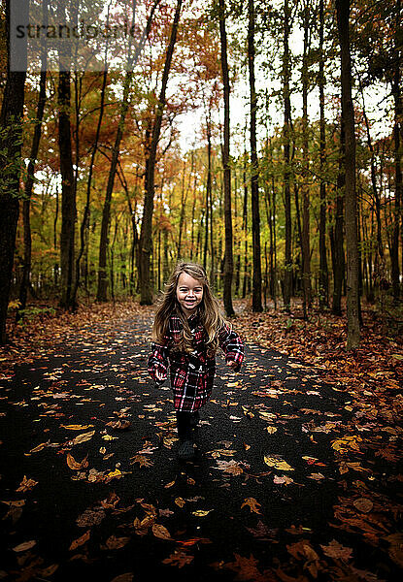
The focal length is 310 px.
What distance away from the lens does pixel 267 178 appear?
7.41 metres

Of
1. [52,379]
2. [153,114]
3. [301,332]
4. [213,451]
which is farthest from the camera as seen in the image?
[153,114]

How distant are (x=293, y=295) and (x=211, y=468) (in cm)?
2563

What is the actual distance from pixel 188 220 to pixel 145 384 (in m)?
27.0

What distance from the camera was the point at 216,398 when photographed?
168 inches

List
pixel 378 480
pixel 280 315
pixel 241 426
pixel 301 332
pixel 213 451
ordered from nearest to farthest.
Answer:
pixel 378 480 < pixel 213 451 < pixel 241 426 < pixel 301 332 < pixel 280 315

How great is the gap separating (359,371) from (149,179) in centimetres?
1396

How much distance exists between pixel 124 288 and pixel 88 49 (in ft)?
65.6

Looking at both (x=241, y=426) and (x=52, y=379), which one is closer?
(x=241, y=426)

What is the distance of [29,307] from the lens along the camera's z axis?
11.9 metres

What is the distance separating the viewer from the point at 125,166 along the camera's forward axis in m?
21.7

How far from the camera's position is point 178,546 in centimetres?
174

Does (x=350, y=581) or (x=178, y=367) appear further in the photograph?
(x=178, y=367)

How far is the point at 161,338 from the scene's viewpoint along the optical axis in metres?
2.83

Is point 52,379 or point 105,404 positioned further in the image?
point 52,379

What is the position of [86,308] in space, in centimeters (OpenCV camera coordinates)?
(-532, 83, 1416)

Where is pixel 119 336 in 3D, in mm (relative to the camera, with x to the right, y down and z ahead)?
(-2333, 1291, 8727)

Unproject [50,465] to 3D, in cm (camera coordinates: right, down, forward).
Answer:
(-127, 147, 258)

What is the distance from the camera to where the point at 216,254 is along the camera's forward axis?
3359 centimetres

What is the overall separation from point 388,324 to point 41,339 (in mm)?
9276

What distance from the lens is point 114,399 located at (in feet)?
13.6

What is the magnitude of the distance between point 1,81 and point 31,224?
28.6 ft

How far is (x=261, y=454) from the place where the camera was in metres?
2.80
